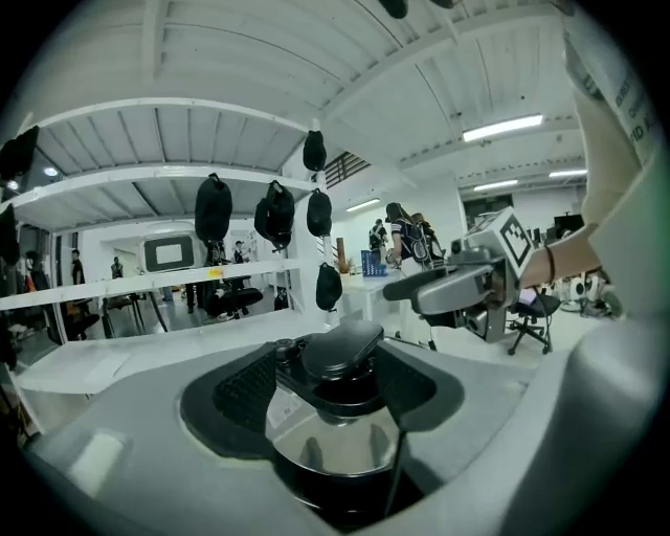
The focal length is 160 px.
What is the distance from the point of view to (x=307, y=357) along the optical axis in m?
0.125

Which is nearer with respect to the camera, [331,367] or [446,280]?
[331,367]

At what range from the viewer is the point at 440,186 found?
330.2 centimetres

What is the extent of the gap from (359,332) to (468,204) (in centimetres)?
663.0

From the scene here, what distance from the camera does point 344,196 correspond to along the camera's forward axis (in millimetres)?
4739

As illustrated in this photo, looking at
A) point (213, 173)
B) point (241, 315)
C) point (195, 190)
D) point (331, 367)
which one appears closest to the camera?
point (331, 367)

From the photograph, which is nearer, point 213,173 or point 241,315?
point 213,173

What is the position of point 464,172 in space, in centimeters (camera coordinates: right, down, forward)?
(344.8, -241.0, 298.3)

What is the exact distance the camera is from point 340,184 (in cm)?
412.2

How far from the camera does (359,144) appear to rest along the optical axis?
2.090 m

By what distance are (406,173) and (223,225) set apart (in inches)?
150.41

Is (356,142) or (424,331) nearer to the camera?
(424,331)

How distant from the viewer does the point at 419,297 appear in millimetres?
127

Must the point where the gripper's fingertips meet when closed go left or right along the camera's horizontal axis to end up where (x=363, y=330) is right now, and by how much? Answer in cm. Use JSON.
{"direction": "right", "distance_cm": 2.8}

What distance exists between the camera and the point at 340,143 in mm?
1871

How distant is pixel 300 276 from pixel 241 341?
25.73 inches

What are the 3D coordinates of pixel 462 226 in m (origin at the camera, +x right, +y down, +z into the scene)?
(3.171, -0.942, 3.095)

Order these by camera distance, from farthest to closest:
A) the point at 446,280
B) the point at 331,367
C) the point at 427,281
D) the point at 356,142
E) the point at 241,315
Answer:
the point at 356,142, the point at 241,315, the point at 427,281, the point at 446,280, the point at 331,367

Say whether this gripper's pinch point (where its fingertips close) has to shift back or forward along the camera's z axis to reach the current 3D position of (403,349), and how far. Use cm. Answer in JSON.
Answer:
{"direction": "back", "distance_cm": 3.7}

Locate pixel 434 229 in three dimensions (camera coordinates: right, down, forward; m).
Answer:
(2.663, -0.916, 3.538)

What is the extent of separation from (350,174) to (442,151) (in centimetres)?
227.5

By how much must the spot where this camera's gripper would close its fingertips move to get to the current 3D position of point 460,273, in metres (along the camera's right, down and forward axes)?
(0.121, -0.045, 0.022)

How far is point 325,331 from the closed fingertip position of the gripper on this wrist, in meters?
0.829

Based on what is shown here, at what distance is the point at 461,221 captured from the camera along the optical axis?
3.094 m

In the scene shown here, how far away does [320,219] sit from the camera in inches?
31.39

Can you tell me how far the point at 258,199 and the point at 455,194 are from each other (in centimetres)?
438.4

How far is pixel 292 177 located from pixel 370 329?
55.99 inches
